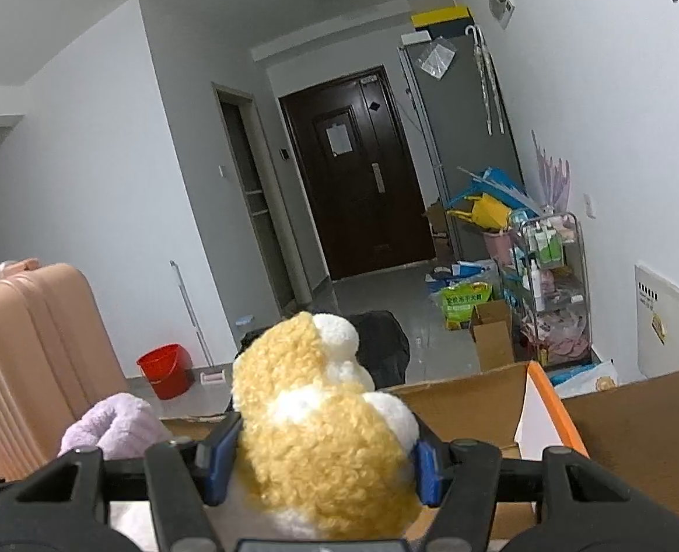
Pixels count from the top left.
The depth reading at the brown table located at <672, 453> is 0.22 meters.
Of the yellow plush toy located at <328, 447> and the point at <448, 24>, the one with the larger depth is the point at <448, 24>.
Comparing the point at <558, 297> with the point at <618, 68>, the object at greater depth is the point at <558, 297>.
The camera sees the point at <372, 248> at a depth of 4.81 meters.
